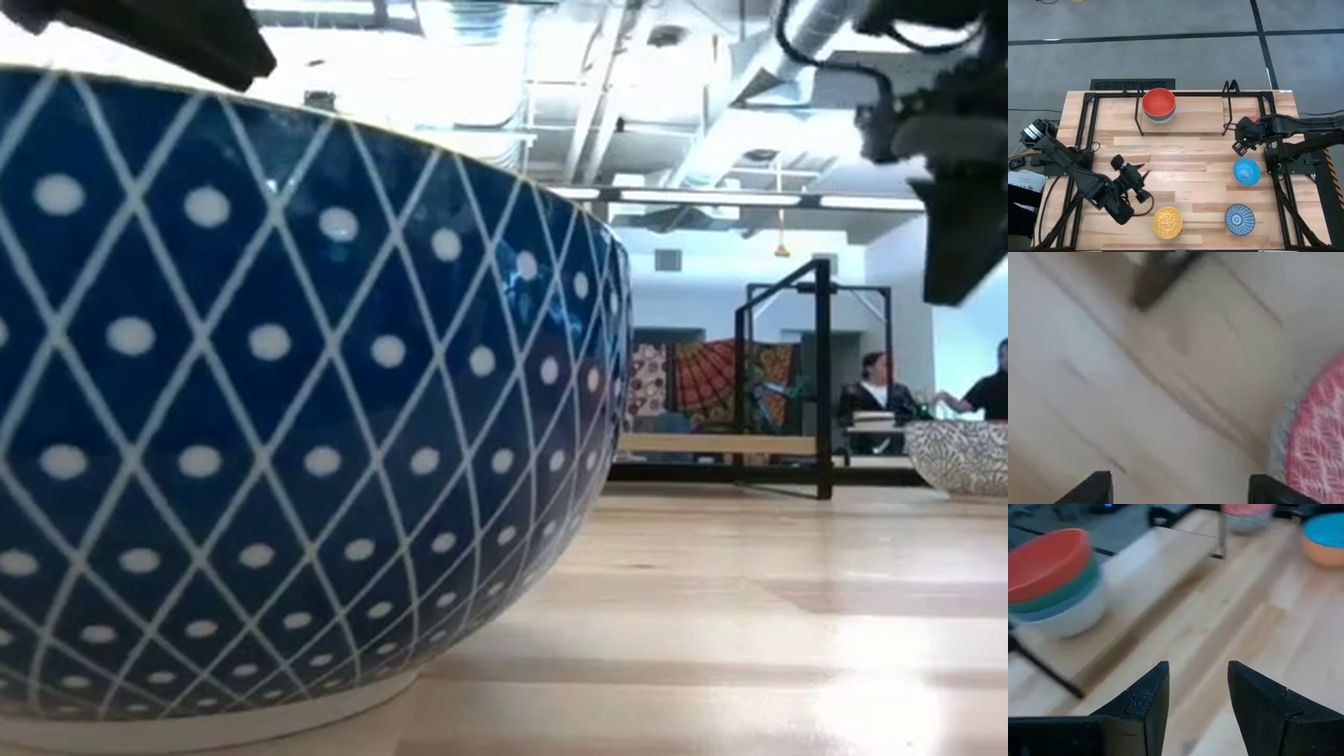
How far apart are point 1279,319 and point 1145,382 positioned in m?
0.081

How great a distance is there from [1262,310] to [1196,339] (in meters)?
0.040

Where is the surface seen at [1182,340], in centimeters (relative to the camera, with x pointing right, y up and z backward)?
(0.3, 1.9, -24.9)

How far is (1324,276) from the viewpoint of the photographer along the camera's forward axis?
26.8 cm

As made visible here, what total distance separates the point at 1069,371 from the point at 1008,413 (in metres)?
0.038

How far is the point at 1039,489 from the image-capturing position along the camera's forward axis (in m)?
0.227

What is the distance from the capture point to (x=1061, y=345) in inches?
9.30

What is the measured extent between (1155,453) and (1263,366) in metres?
0.075

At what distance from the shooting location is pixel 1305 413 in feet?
0.684

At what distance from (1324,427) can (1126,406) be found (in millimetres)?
96

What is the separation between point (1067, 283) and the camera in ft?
0.788

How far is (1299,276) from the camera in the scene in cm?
26.5

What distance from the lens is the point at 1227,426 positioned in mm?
249

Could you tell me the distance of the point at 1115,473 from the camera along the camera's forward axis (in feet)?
0.772

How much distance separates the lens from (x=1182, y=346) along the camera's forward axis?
0.816 feet

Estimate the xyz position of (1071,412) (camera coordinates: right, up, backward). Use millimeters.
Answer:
(-54, -18, -234)

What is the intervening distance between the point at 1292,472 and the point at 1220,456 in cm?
4.9

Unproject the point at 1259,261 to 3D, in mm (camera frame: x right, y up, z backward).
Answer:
(44, 63, -261)
